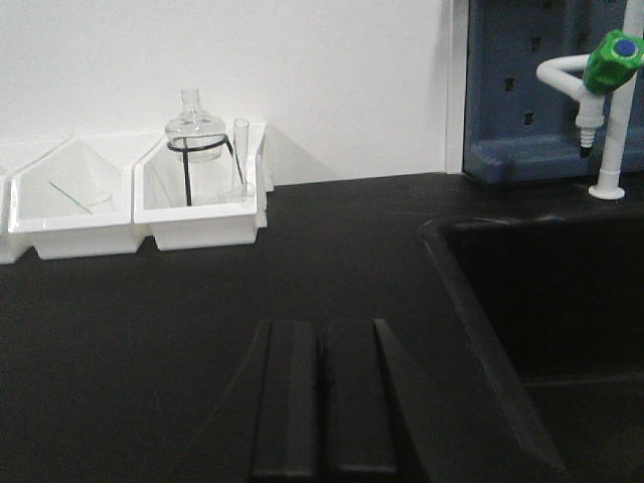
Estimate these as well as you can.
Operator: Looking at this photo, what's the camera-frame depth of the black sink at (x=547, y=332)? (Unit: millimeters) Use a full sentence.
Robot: Along the camera's viewing axis, the black sink at (x=547, y=332) is 721 mm out.
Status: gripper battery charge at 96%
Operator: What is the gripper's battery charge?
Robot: The gripper's battery charge is 96%.
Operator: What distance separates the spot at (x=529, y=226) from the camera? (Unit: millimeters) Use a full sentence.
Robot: The depth of the spot at (x=529, y=226) is 655 mm.
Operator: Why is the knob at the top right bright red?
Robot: It isn't red; it's green with a blue end.
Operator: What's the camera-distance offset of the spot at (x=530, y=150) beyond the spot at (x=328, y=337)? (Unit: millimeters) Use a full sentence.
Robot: The additional distance from the camera to the spot at (x=530, y=150), beyond the spot at (x=328, y=337), is 652 mm.
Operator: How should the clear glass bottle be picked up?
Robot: Gently, with a light but steady grip.
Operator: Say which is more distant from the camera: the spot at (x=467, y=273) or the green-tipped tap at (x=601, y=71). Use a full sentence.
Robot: Of the spot at (x=467, y=273) and the green-tipped tap at (x=601, y=71), the one farther from the camera is the spot at (x=467, y=273).
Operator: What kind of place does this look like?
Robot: A laboratory bench.
